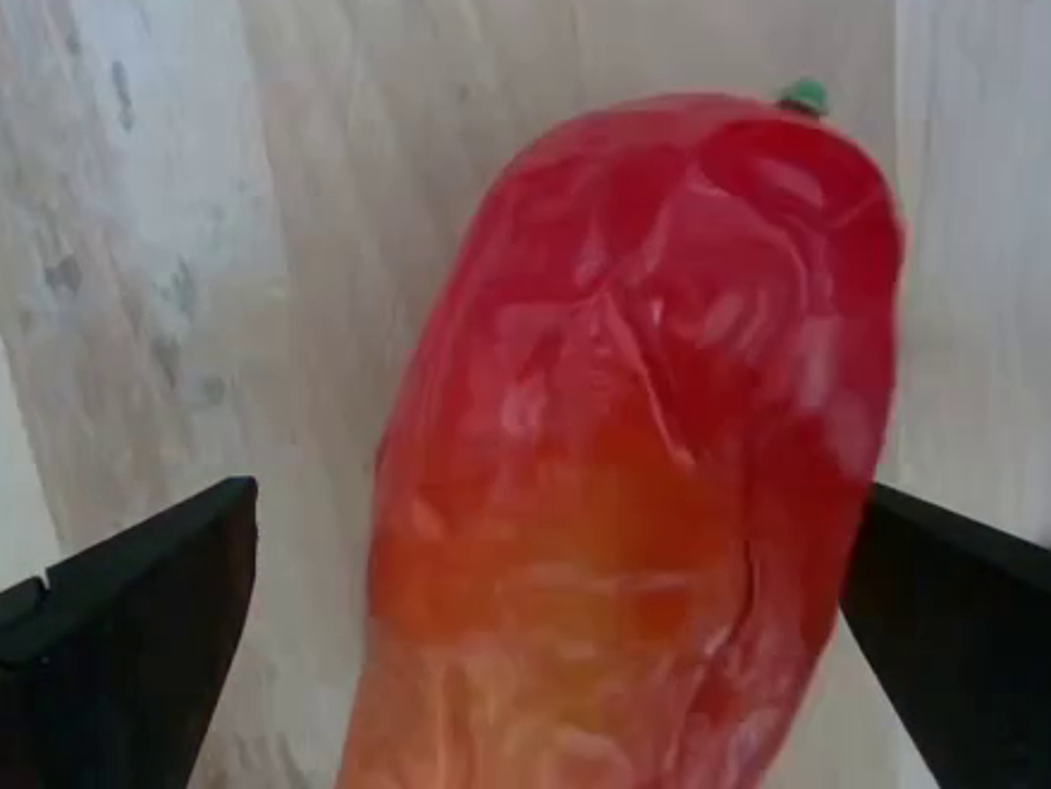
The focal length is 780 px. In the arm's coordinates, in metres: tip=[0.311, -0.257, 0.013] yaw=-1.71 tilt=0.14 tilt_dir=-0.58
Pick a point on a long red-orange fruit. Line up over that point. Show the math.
Long red-orange fruit: at (650, 429)
Spot straight below the gripper: (533, 502)
Gap right in the image ~ 0.009 m
Gap up in the image ~ 0.018 m
Image right, in the arm's axes = (cos(yaw), sin(yaw)) = (cos(-1.71), sin(-1.71)) = (-0.139, -0.990)
Image up, in the arm's axes = (-sin(yaw), cos(yaw)) = (0.990, -0.139)
Move = gap right * image right + gap up * image up = 0.009 * (-0.139, -0.990) + 0.018 * (0.990, -0.139) = (0.017, -0.011) m
New position = tip + move = (0.311, -0.257) + (0.017, -0.011) = (0.328, -0.268) m
Distance to move = sqrt(0.017**2 + (-0.011)**2) = 0.02025 m
Lined up before moving (within 0.02 m)? 0.02025 >= 0.02, so no
